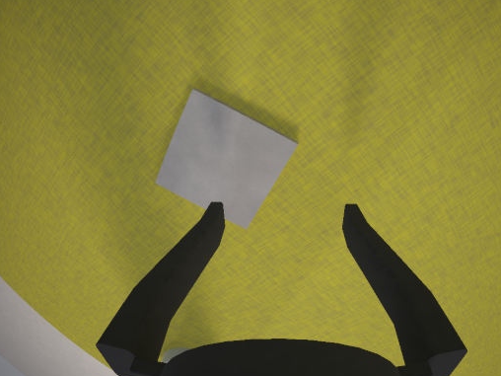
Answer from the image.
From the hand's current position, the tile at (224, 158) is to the left.
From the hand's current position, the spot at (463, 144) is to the right.
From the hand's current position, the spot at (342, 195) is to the right.
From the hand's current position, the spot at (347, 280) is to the right.
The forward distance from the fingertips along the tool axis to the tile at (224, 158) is 0.9 inches.
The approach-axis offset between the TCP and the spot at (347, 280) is 1.0 inches.
